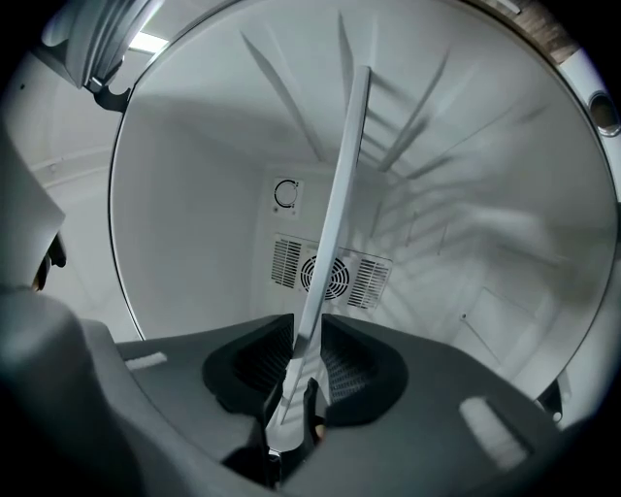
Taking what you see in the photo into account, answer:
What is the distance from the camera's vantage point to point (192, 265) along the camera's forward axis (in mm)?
144

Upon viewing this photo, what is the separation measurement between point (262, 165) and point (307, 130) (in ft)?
0.432

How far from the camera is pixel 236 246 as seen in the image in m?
0.218

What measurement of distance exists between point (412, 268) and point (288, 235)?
210 millimetres

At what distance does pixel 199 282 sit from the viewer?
15.9cm

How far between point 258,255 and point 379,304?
235 mm

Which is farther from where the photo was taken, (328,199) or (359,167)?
(328,199)

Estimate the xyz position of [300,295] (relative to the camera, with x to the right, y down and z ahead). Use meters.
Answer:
(-0.015, 0.093, 0.263)

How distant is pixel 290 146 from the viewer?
156 millimetres

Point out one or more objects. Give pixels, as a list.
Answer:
- round fan vent (330, 277)

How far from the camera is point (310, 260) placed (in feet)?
0.786

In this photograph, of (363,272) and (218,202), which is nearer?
(218,202)

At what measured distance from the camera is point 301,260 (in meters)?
0.249

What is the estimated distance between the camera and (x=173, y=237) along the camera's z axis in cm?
11.5

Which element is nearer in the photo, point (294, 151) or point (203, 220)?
point (203, 220)

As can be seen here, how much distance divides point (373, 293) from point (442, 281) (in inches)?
4.82

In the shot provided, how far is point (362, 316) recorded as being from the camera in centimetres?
23.9

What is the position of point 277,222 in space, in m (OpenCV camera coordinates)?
(-0.052, -0.039, 0.247)
